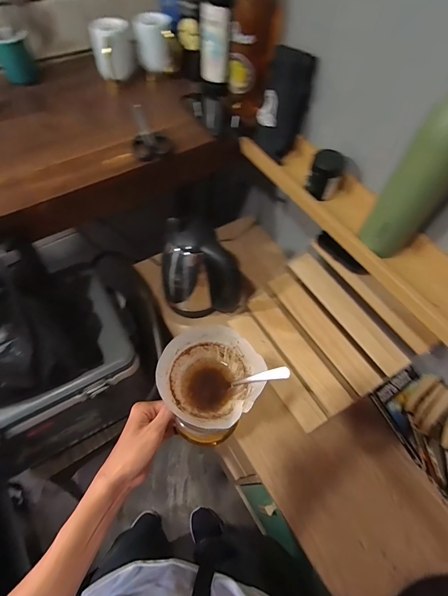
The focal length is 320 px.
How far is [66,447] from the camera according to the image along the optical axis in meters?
0.883

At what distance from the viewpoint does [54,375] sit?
1.975 feet

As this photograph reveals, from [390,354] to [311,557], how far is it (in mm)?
390

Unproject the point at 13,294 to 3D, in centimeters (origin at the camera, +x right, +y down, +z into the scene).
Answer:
(-35.4, -0.6, 53.0)

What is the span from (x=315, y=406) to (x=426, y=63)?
698 millimetres

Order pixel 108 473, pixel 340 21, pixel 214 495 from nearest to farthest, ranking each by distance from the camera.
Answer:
pixel 108 473, pixel 340 21, pixel 214 495

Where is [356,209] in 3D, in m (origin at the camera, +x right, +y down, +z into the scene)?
(0.233, -0.156, 0.557)

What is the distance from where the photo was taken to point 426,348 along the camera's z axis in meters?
0.565

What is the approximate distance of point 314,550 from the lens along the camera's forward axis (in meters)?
0.564

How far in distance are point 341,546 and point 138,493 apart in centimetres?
82.5

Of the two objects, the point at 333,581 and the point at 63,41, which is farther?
the point at 63,41

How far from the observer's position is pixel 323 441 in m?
0.650

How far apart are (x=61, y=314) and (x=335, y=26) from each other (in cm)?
75.0

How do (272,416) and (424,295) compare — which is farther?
(272,416)

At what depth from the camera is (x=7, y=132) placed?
0.575m

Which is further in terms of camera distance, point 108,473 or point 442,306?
point 442,306

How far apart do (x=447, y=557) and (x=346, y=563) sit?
7.04 inches

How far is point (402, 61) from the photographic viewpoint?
61.0 cm

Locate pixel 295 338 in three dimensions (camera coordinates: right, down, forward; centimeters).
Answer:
(16.0, 9.0, 70.4)

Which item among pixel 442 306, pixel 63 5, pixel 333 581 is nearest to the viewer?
pixel 442 306

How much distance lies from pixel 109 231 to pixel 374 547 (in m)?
0.972

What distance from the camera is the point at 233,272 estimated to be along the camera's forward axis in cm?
63.0

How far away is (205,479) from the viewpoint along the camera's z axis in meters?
1.229
